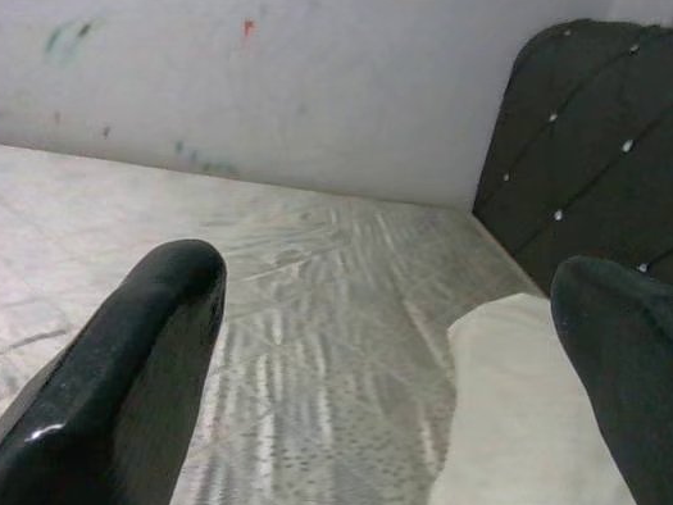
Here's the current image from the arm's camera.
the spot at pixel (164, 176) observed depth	1264 millimeters
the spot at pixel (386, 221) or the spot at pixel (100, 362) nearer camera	The spot at pixel (100, 362)
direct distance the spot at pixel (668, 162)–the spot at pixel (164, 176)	1044 millimeters
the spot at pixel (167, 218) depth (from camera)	1059 millimeters
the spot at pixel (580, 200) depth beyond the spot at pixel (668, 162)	191 millimeters
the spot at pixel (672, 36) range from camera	846 millimeters
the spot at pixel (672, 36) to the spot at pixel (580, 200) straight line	310 millimeters
